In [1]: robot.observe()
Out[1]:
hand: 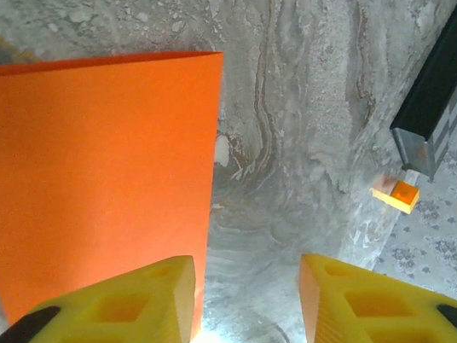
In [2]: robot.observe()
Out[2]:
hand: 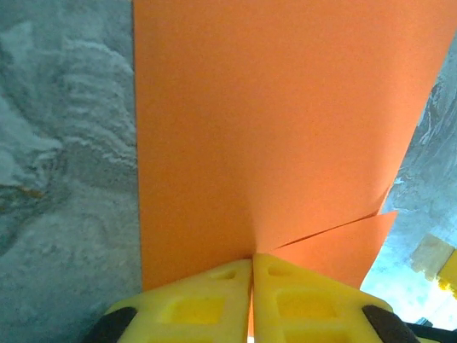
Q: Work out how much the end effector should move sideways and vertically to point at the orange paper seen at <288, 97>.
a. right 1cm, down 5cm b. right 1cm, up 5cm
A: b.
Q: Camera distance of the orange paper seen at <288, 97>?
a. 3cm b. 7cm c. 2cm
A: b.
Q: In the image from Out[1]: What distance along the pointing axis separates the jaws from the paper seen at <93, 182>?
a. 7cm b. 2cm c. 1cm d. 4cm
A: d.
